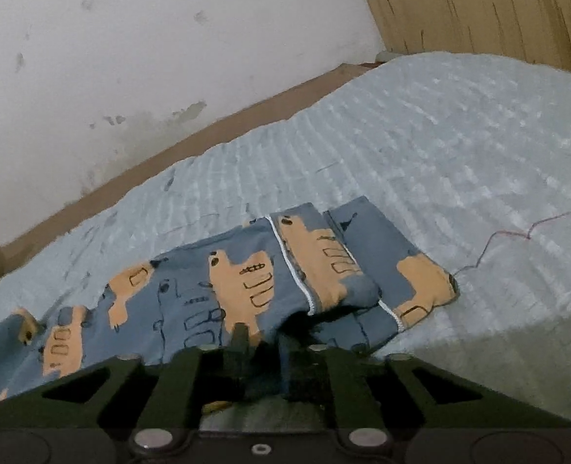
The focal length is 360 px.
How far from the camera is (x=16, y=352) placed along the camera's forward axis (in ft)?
0.801

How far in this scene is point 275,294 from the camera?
0.513 feet

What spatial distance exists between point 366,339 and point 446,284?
0.046m

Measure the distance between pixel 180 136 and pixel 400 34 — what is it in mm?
934

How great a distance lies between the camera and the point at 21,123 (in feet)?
4.210

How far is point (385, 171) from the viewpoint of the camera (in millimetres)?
284

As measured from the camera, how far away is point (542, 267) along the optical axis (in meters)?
0.132

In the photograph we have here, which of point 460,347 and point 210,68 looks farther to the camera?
point 210,68

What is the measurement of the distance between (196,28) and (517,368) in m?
1.445

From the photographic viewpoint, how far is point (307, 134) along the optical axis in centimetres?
44.5

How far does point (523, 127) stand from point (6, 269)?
1.422m

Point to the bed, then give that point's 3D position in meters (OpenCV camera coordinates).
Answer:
[477,162], at (0.136, -0.050, 0.229)

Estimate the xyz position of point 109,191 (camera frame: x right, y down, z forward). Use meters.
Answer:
(-0.619, -0.147, 1.177)

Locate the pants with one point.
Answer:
(208, 299)

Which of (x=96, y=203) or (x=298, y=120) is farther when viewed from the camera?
(x=96, y=203)

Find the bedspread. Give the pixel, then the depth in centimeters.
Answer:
(551,348), 10.3 centimeters

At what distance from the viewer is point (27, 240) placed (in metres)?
1.284

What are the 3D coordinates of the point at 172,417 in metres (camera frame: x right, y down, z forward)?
(-0.021, 0.035, 0.060)

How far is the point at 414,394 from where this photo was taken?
0.069 meters
